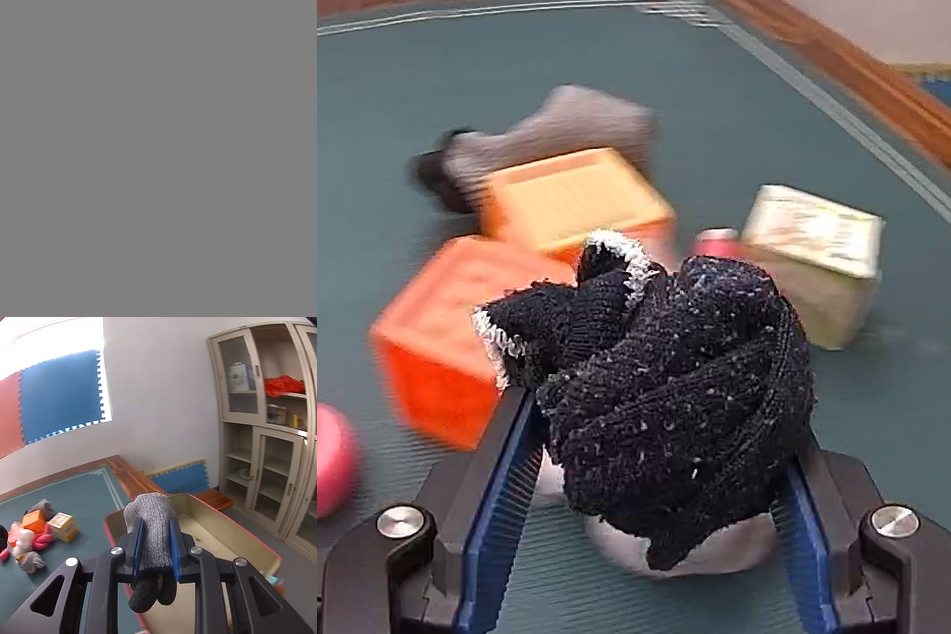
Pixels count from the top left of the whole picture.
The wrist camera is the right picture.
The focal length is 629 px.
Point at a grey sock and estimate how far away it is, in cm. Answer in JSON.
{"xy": [557, 124], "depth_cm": 27.4}
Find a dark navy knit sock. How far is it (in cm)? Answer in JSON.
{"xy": [681, 388], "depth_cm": 9.9}
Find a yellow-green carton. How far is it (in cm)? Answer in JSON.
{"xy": [813, 256], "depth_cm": 23.9}
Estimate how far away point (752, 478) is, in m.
0.094
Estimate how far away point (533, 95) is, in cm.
41.5
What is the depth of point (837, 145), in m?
0.406
